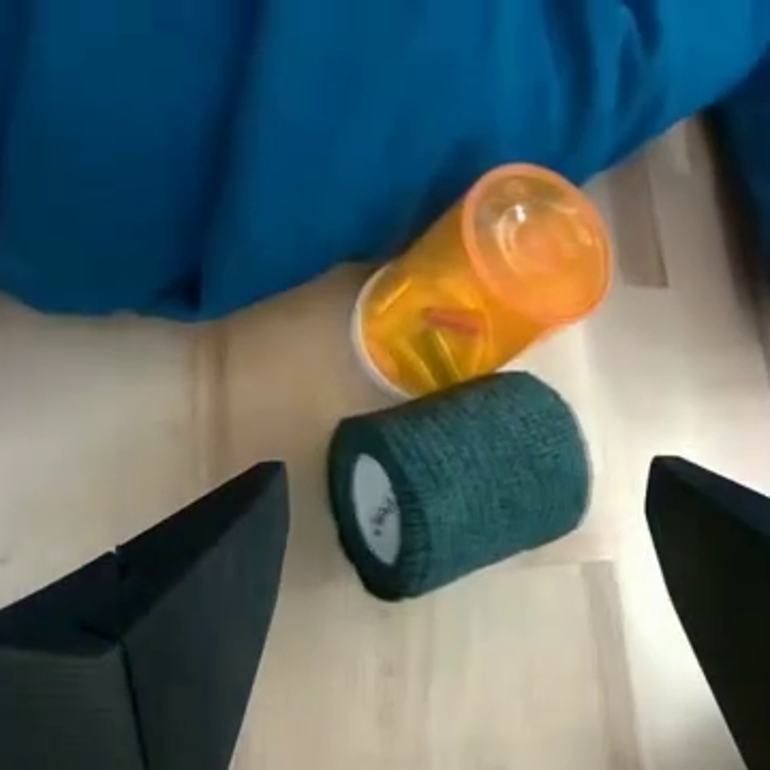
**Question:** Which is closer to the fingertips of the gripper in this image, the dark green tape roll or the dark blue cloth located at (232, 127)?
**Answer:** dark green tape roll

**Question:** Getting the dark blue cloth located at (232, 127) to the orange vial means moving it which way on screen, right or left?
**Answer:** right

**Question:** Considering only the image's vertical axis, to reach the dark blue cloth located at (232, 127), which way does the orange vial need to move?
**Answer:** up

